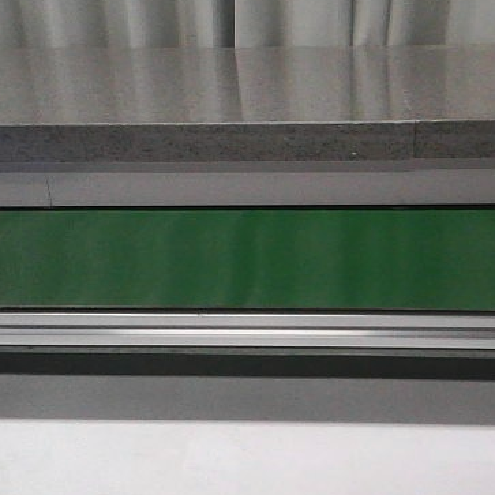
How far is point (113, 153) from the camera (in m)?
0.665
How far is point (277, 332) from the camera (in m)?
0.365
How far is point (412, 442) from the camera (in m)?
0.360
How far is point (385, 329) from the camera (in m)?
0.361
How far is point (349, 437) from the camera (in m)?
0.366
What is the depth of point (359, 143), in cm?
64.9
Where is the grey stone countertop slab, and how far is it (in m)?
(147, 102), 1.290 m
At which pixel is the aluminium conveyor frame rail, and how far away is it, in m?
(411, 332), 0.360 m
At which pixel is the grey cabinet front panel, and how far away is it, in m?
(446, 183), 0.679 m
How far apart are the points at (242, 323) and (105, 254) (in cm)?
11.6
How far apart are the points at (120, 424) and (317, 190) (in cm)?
37.6
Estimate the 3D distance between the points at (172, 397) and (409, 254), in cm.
16.9
